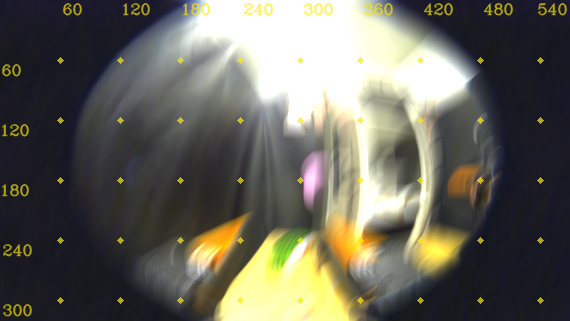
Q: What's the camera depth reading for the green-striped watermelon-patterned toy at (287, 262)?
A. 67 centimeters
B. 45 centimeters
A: B
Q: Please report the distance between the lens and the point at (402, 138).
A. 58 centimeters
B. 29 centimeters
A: A
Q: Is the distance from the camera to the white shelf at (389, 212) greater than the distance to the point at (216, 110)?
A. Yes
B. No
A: B
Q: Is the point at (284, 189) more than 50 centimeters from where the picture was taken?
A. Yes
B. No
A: A
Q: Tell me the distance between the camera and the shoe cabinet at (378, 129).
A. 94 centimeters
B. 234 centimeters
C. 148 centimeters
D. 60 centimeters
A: D
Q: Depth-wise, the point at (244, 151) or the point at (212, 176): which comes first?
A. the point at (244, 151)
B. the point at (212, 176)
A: B
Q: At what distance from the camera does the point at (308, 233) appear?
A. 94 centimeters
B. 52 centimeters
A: A
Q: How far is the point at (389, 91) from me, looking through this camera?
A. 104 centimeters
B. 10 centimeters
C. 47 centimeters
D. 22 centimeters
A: C
